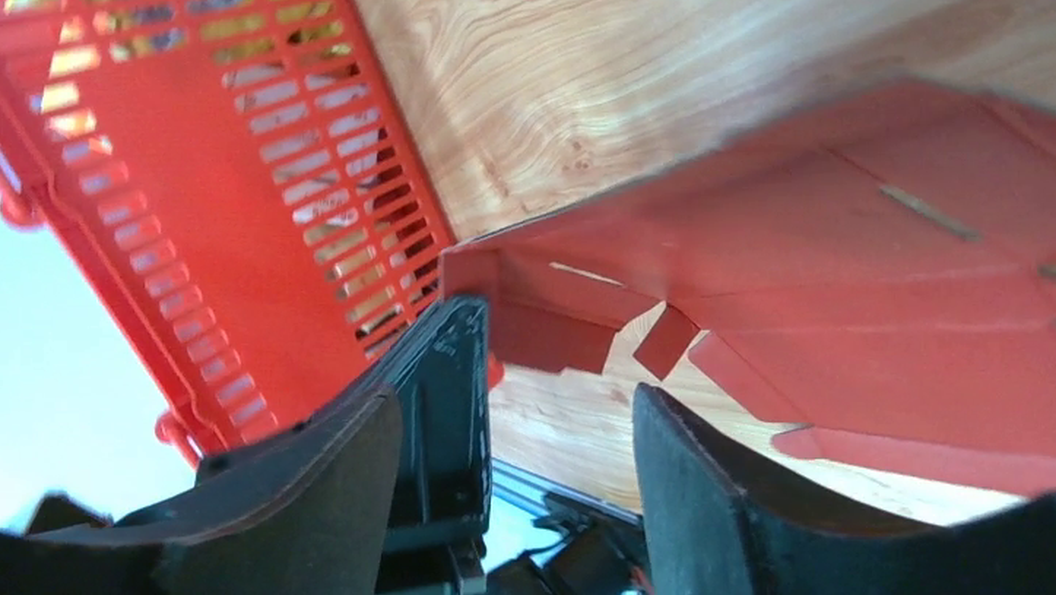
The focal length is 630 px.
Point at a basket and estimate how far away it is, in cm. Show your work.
Position in the image: (196, 168)
Edge pixels: (52, 229), (368, 39)
Span in pixels = √((368 − 52)² + (229 − 39)²) = 369 px
Actual span ≈ 23.5 cm
Depth = focal length × actual span ÷ span in pixels = 630 × 23.5 ÷ 369 = 40.1 cm
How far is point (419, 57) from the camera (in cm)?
41.0
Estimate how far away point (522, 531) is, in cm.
73.2
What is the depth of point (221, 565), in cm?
6.1
